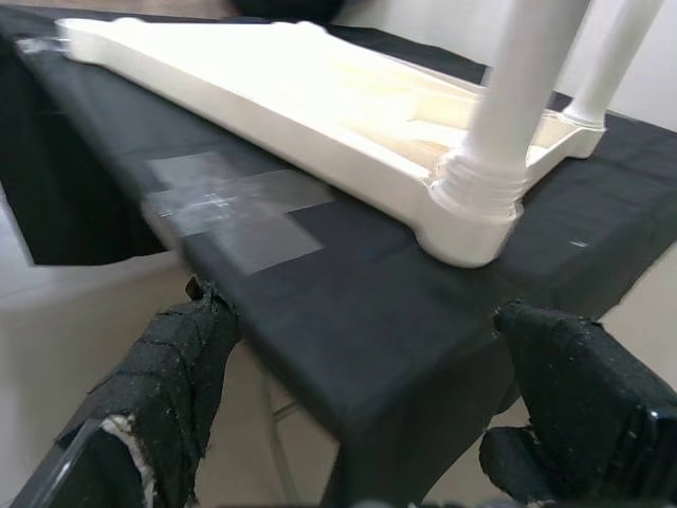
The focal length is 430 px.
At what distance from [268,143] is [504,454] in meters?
0.302

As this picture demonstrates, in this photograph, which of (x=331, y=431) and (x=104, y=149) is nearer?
(x=331, y=431)

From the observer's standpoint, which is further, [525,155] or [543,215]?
[543,215]

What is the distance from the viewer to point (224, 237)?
0.807ft

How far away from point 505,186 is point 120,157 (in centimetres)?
25.9

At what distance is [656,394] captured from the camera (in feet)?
0.216

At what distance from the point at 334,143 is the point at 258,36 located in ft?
1.066

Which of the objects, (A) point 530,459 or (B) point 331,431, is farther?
(B) point 331,431

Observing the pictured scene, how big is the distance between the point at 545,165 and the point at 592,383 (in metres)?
0.369

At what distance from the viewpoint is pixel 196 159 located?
316 mm

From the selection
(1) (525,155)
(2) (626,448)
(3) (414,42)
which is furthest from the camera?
(3) (414,42)

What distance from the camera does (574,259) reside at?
28.7 cm

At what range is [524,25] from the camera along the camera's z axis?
0.201 m

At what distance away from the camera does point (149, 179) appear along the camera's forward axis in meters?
0.284

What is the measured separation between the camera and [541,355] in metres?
0.089

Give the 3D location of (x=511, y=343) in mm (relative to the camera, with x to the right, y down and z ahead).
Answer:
(41, 21, 103)

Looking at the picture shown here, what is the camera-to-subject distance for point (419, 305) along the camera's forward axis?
22.4 centimetres

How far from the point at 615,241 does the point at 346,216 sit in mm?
209

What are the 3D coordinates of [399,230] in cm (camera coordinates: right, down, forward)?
(3.7, -1.7, 28.1)

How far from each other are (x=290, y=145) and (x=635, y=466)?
306 mm

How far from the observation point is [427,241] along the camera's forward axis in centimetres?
26.3

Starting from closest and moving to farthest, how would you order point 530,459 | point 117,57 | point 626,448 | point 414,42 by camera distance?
point 626,448 → point 530,459 → point 117,57 → point 414,42

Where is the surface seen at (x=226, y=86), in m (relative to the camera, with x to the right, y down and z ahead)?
(-0.097, -0.143, 0.360)
